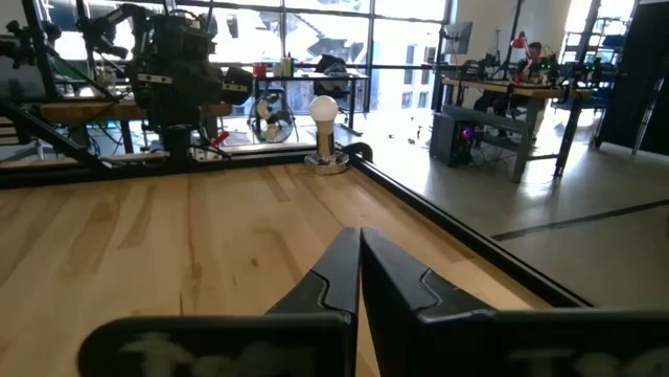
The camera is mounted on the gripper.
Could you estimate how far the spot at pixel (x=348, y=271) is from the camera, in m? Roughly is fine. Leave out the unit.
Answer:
0.07
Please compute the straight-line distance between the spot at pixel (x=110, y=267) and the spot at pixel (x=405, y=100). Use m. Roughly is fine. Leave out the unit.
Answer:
5.13
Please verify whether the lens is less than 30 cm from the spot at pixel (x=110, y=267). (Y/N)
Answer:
N.
